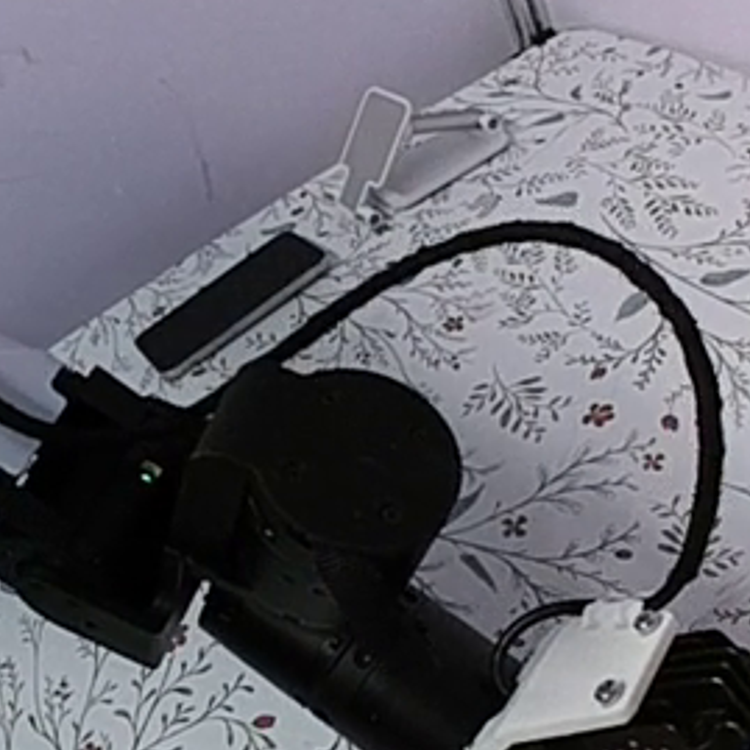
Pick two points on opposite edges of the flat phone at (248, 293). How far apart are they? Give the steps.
Physical size ≈ 15.0 cm
Edges: (149, 365), (316, 244)
Size in pixels = √((316 − 149)² + (365 − 244)²) = 206 px
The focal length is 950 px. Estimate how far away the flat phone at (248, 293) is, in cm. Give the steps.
Distance = focal length × physical size ÷ size in pixels = 950 × 15.0 ÷ 206 = 69.2 cm
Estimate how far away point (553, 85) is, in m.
0.729
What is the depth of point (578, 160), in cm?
63.8
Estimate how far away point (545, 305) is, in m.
0.549
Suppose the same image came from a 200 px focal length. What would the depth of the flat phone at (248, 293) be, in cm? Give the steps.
Distance = focal length × physical size ÷ size in pixels = 200 × 15.0 ÷ 206 = 14.6 cm
